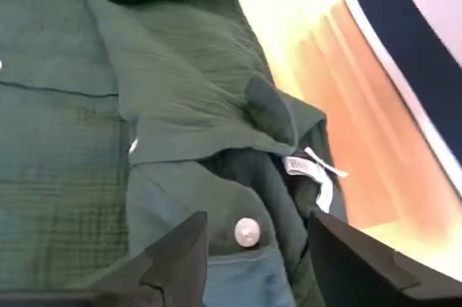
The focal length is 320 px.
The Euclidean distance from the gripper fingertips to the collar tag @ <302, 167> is 10.3 centimetres.
